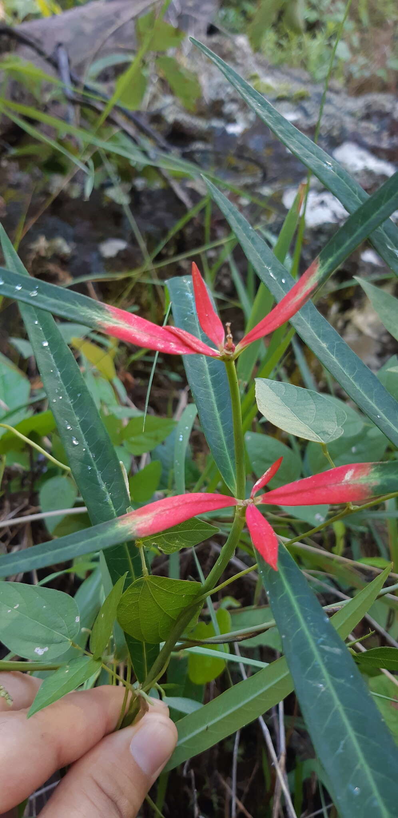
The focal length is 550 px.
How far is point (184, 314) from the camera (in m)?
0.22
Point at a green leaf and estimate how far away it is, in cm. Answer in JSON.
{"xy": [258, 689], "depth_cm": 18.6}
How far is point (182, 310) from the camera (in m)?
0.22
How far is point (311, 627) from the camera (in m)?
0.14
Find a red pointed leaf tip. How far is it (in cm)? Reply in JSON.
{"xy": [327, 487], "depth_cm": 14.0}
